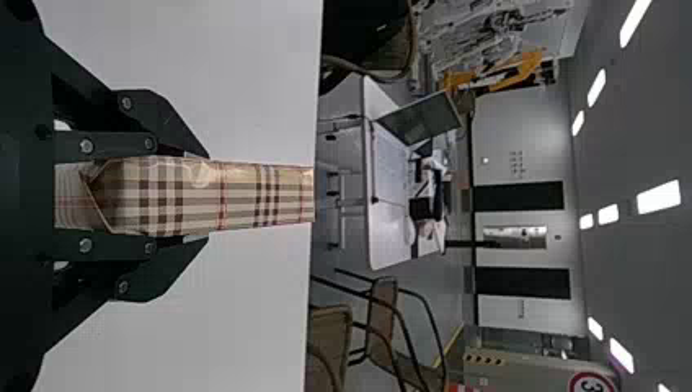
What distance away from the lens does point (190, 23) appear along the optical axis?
341 millimetres

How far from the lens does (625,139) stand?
5257 mm

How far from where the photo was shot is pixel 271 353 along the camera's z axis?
1.415 ft

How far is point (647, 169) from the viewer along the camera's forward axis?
4.543 m

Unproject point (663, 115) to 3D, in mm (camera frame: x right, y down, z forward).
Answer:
(3572, -909, 4029)

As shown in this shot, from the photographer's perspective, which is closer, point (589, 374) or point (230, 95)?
point (230, 95)

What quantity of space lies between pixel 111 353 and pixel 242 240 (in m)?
0.161

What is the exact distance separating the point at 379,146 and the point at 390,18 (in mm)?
482

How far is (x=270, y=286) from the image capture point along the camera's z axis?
43.6 centimetres

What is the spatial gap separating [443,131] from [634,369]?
20.929ft

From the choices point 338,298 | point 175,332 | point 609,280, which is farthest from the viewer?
point 609,280

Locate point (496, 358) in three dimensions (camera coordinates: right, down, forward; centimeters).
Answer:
(292.5, 330.4, 708.6)

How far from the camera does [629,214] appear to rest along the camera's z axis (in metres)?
5.221

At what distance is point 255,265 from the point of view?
0.413 m

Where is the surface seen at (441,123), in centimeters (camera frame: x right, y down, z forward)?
(30.6, -24.3, 120.8)

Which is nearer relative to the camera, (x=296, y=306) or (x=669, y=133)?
(x=296, y=306)

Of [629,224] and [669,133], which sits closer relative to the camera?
[669,133]

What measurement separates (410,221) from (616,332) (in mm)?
6887

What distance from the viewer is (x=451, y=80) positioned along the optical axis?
6267 millimetres

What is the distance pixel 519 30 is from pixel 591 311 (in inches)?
275.70

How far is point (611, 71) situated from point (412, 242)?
20.507 ft

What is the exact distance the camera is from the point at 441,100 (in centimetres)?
104.8

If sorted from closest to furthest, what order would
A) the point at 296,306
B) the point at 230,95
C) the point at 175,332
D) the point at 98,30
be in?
the point at 98,30
the point at 175,332
the point at 230,95
the point at 296,306
